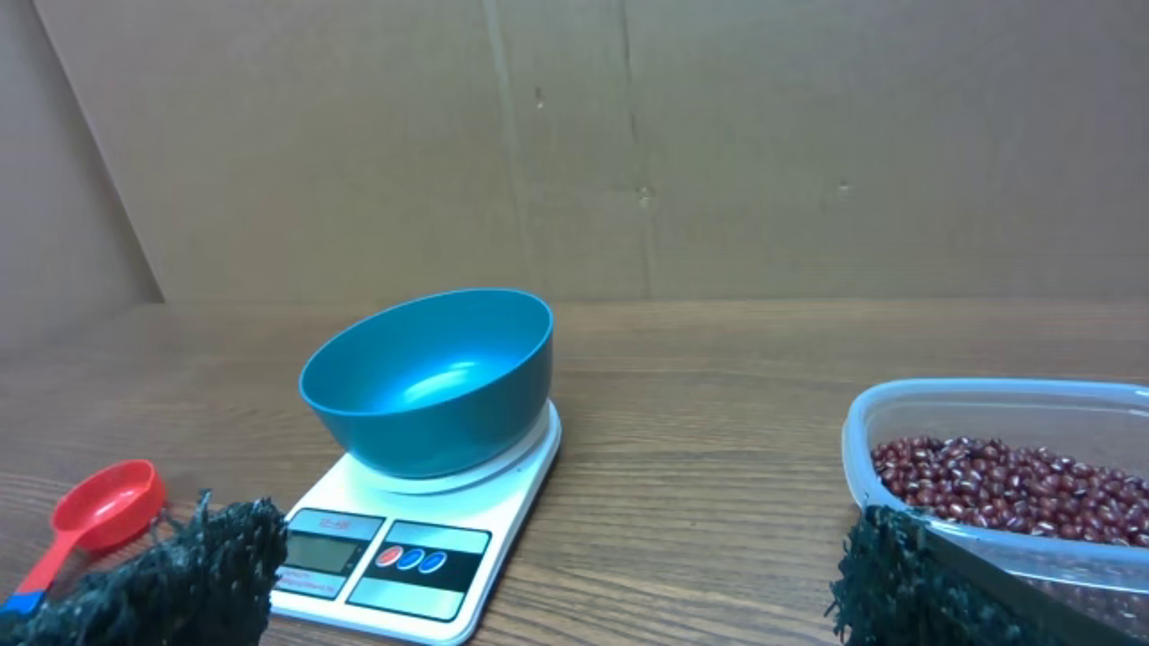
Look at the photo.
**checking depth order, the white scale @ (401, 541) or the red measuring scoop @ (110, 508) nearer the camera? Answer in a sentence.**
Of the white scale @ (401, 541) and the red measuring scoop @ (110, 508), the shallower in depth is the white scale.

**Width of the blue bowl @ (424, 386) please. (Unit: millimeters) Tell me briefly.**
The blue bowl @ (424, 386) is approximately 139 millimetres in width.

